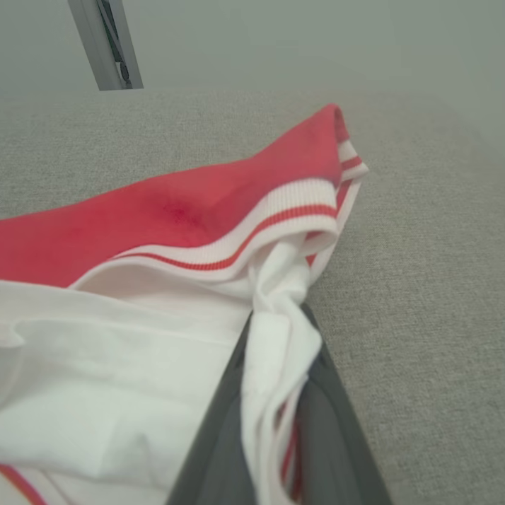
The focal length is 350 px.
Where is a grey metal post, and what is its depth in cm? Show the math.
Location: (106, 42)
Edges: (84, 49), (131, 37)
Apparent size = sqrt((131 - 84)^2 + (49 - 37)^2) = 49 px
True size: about 7.2 cm
Distance = focal length * true size / apparent size = 350 * 7.2 / 49 = 51.4 cm
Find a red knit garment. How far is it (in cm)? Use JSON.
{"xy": [35, 241], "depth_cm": 15.7}
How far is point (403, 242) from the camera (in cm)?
17.9
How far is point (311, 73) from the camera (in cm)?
57.6
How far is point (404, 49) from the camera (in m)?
0.559
